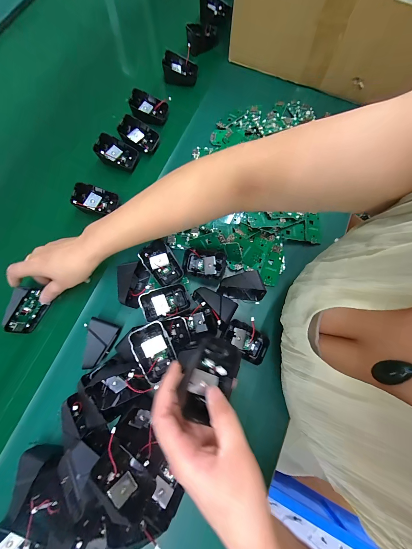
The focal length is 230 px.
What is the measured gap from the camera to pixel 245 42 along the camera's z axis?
454 mm

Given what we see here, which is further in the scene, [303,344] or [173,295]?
[173,295]

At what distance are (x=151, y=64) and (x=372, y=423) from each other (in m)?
1.715

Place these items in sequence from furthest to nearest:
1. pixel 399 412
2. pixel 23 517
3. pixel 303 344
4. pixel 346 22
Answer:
1. pixel 346 22
2. pixel 23 517
3. pixel 303 344
4. pixel 399 412

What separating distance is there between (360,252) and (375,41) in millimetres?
439

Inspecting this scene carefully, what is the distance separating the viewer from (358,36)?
377 millimetres

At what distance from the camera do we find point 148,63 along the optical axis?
1.245 m

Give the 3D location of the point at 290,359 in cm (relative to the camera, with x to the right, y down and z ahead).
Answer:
(9.1, 9.2, 24.2)

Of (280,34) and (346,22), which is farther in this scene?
(280,34)

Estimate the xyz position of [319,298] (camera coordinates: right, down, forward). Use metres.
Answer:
(0.106, 0.023, 0.210)

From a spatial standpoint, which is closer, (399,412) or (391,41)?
(399,412)

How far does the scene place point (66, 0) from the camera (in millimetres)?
1025

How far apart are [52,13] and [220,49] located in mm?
1164

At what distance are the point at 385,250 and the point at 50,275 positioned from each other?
1.159ft

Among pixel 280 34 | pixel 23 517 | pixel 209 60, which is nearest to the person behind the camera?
pixel 23 517

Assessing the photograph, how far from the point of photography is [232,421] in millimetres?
173

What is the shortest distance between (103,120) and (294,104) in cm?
166.4

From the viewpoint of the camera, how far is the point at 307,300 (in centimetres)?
22.0

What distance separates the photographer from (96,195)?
391mm

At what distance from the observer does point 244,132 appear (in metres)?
0.428

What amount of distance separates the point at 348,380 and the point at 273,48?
0.590 metres

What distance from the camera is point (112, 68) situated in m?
1.304

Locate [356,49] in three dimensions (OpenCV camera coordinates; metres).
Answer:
(0.265, -0.396, 0.398)
